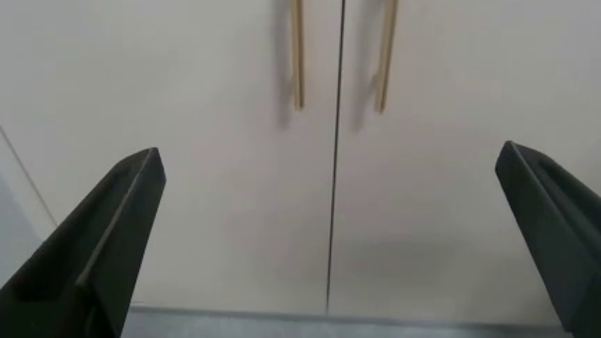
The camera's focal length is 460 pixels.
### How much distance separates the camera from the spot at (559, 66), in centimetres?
44.3 centimetres

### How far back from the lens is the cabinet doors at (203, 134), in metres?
0.522 metres

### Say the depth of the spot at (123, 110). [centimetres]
50.4 centimetres

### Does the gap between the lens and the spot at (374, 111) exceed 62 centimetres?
No

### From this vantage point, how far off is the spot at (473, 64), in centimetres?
44.7 centimetres

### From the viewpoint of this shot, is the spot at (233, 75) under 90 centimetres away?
Yes

